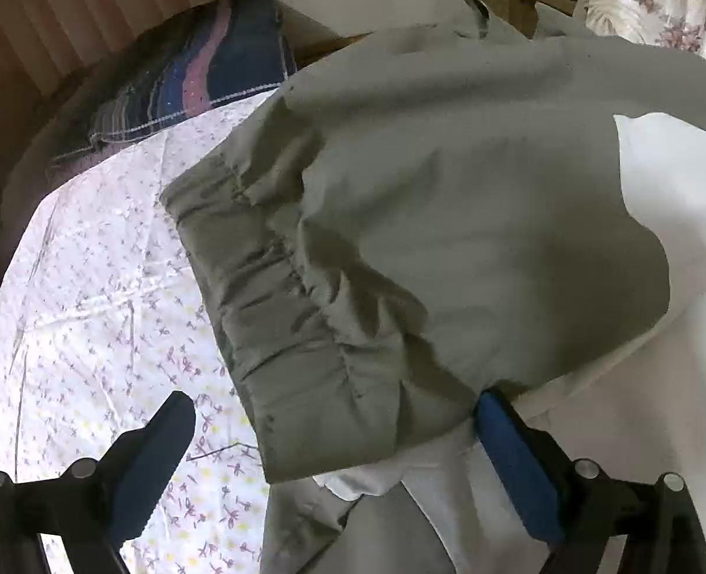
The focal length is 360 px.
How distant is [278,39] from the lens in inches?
39.04

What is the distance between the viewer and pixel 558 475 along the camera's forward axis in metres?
0.06

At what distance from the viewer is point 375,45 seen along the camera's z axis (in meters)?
0.19

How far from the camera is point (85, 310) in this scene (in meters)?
0.18

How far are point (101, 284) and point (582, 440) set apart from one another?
0.26 meters

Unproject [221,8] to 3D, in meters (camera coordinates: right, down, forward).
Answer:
(-0.763, -1.705, 1.599)

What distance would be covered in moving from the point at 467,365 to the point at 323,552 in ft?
0.25

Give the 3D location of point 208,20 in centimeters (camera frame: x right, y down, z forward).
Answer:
(-75.3, -146.0, 144.6)

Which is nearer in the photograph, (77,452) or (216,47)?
(77,452)

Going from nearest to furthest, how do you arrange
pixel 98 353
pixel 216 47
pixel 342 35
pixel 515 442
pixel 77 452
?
1. pixel 515 442
2. pixel 77 452
3. pixel 98 353
4. pixel 216 47
5. pixel 342 35

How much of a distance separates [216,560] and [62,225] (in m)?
0.30

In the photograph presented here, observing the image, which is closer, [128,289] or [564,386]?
[564,386]

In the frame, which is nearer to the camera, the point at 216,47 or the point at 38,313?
the point at 38,313

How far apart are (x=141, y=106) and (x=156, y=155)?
36.04 inches

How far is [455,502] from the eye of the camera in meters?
0.09

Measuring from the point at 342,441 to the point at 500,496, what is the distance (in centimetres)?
5.6

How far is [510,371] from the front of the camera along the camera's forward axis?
10.2 centimetres

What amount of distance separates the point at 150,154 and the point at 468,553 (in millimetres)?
343

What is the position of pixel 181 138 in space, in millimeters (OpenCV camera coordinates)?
(-146, -130, 268)

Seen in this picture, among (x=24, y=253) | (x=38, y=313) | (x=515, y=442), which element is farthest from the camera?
(x=24, y=253)

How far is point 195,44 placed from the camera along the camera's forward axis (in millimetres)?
1138

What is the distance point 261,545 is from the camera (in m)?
0.10

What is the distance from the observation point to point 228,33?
1.13 meters
